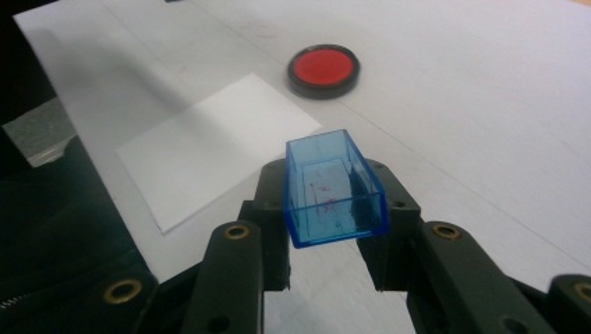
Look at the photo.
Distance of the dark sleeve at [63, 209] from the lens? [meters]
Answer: Somewhere near 0.253 m.
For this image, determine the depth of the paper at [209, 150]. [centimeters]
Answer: I'd estimate 25.3 cm.
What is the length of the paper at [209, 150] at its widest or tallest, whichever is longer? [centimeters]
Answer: Best guess, 14.7 cm.
